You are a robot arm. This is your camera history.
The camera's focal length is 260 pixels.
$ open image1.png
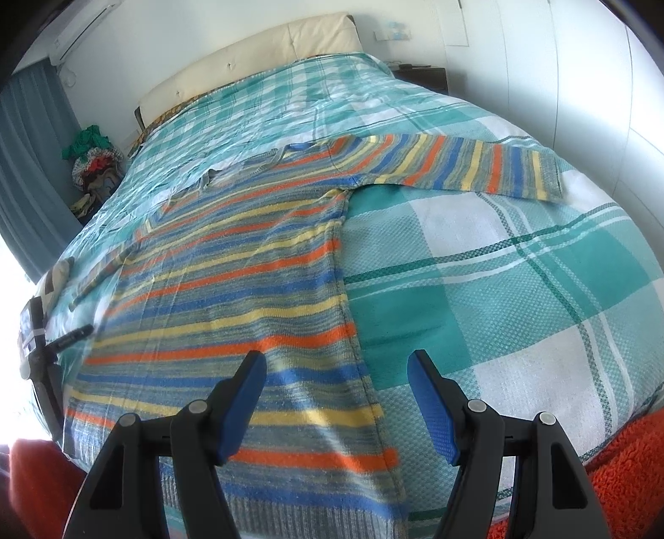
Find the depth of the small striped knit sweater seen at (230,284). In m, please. 0.228 meters.
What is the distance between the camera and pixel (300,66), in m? 1.164 meters.
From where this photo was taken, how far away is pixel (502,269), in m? 0.163 meters.
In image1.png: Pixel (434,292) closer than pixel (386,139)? Yes.
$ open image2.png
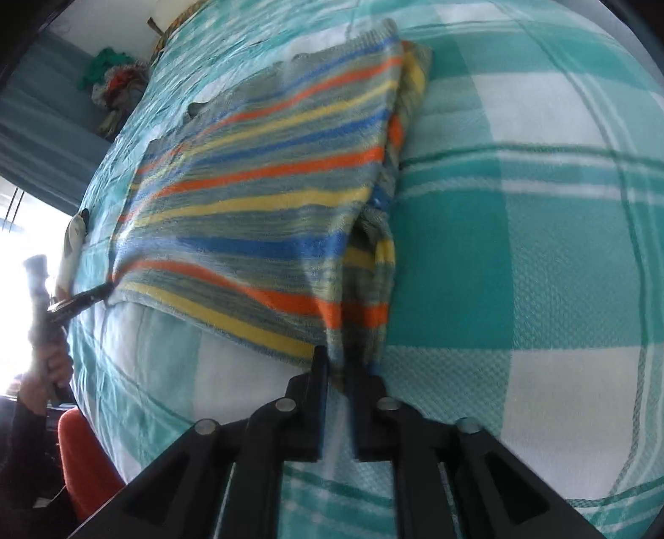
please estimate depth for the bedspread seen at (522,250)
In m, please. 0.083 meters.
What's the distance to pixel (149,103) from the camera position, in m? 0.681 meters.
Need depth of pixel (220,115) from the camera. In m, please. 0.213 meters.
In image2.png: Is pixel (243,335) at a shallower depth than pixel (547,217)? No.
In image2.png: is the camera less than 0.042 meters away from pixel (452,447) No.
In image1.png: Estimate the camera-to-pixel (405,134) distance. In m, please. 0.342 meters.
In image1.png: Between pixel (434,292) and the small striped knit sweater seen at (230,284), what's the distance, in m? 0.174 meters.
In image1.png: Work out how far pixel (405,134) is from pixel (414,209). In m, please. 0.185 meters.
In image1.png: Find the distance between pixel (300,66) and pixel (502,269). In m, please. 1.578 meters.
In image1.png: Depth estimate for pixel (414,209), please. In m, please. 0.232 meters.
